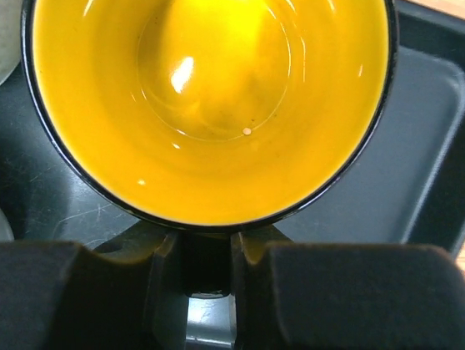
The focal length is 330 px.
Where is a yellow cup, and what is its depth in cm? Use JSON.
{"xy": [209, 83], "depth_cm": 12.8}
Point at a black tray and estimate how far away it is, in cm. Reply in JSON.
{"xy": [417, 186], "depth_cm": 19.8}
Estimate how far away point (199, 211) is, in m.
0.09
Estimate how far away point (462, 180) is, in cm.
18.4
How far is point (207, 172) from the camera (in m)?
0.11
